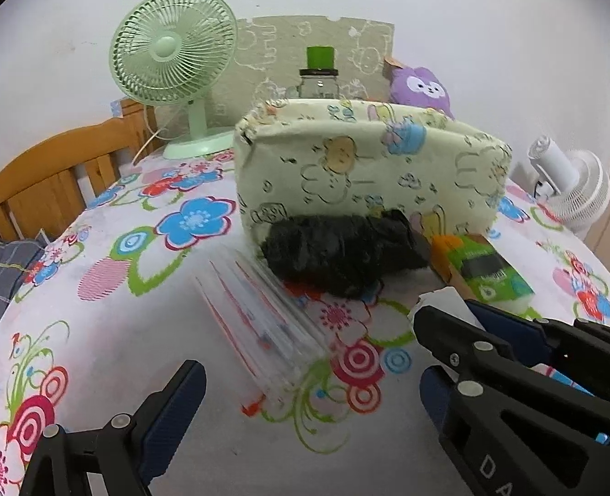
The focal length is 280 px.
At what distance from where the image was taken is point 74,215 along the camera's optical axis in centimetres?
64.0

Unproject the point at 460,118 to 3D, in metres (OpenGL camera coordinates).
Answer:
(0.401, 0.357, -0.608)

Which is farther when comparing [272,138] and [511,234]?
[511,234]

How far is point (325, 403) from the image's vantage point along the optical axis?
0.117 m

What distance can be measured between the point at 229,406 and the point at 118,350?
3.35 inches

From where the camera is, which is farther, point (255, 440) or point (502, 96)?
point (502, 96)

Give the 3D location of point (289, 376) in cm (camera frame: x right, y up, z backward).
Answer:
(-0.8, -6.3, -12.9)

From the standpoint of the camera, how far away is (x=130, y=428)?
2.29 inches

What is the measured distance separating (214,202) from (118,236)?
112mm

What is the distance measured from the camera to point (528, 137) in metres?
0.617

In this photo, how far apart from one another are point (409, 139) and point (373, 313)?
108mm

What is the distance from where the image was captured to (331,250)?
160 millimetres

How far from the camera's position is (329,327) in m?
0.155

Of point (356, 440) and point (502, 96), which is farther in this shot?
point (502, 96)

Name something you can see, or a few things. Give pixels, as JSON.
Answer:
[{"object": "clear plastic pack", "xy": [262, 327]}]

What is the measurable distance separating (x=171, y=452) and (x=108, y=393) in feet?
0.278

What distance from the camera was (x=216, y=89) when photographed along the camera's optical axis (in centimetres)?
55.1

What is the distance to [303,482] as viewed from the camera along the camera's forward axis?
0.086m
